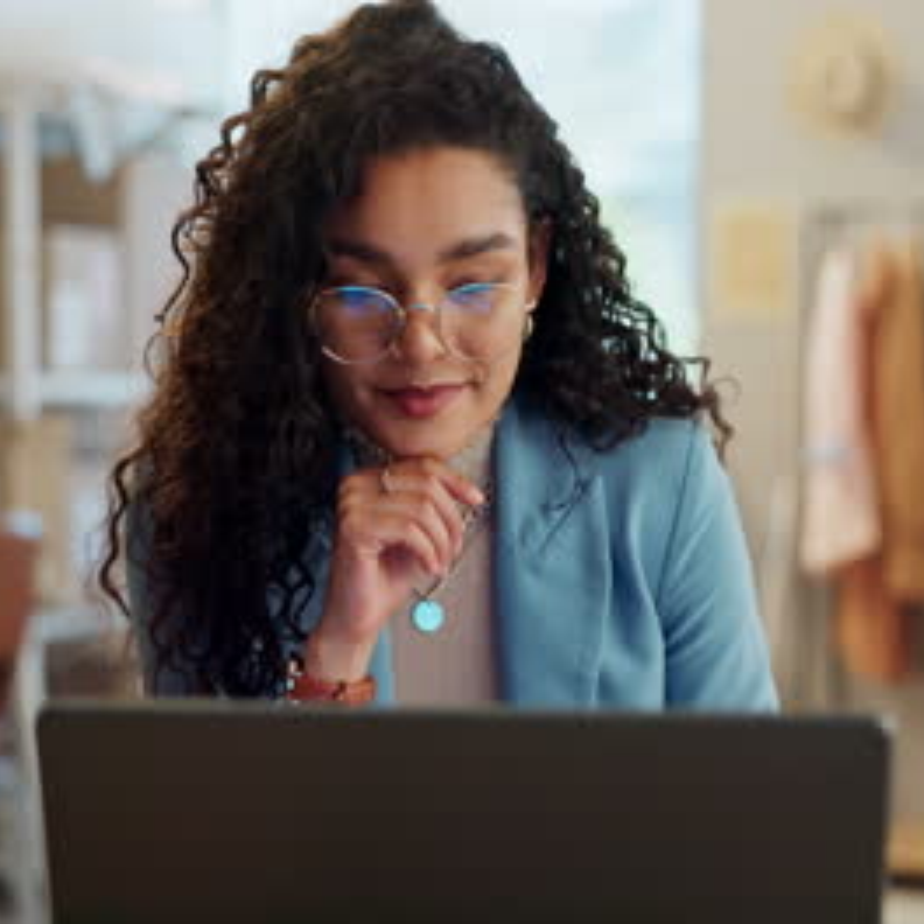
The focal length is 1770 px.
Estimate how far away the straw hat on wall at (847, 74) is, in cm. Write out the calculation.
Endpoints: (841, 14), (841, 134)
True size ≈ 31.0 cm
Apparent size = 134 - 14 = 120 px
Distance from the camera = focal length * true size / apparent size = 1770 * 31.0 / 120 = 457.2 cm
